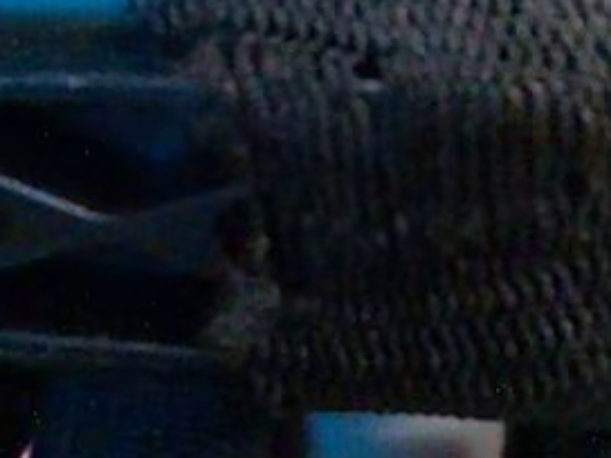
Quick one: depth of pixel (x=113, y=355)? Approximately 61mm.
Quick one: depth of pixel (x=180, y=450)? Approximately 66mm.
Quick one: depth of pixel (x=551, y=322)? Approximately 56mm.
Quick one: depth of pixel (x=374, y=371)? Approximately 57mm.
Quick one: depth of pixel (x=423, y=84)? Approximately 49mm.
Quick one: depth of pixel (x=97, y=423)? Approximately 69mm.
